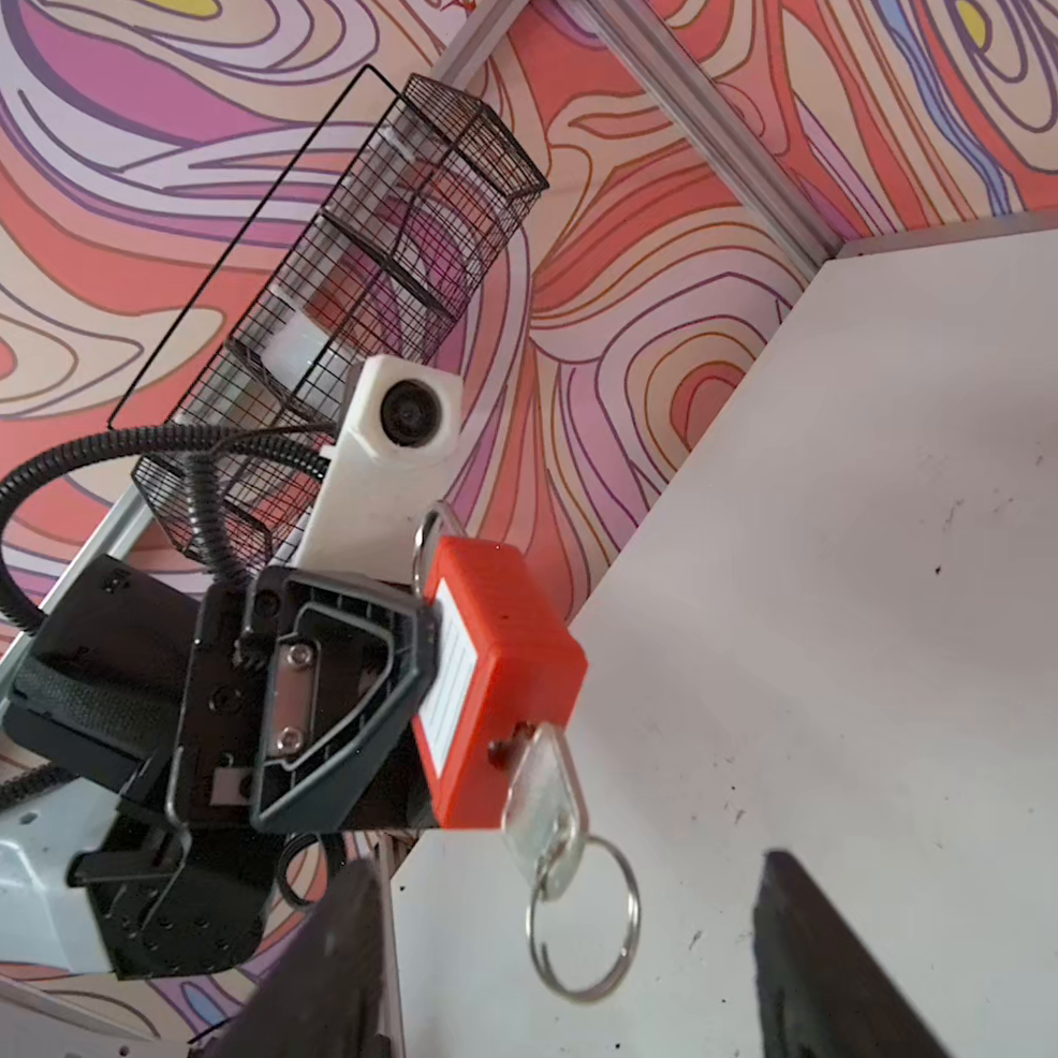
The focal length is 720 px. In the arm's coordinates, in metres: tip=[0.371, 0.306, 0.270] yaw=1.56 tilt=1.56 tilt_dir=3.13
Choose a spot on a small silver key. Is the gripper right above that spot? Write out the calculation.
Small silver key: pixel (544, 807)
Where the gripper would land: below the picture
Gap right in the picture ~ -0.013 m
Gap up in the picture ~ 0.027 m
Picture right, in the arm's axes = (cos(yaw), sin(yaw)) = (cos(1.56), sin(1.56)) = (0.011, 1.000)
Picture up, in the arm's axes = (-sin(yaw), cos(yaw)) = (-1.000, 0.011)
Move = gap right * picture right + gap up * picture up = -0.013 * (0.011, 1.000) + 0.027 * (-1.000, 0.011) = (-0.027, -0.013) m
Goal = tip + move = (0.371, 0.306) + (-0.027, -0.013) = (0.344, 0.293) m
Distance to move = sqrt((-0.027)**2 + (-0.013)**2) = 0.030 m
Lined up (within 0.02 m)? 0.030 >= 0.02, so no
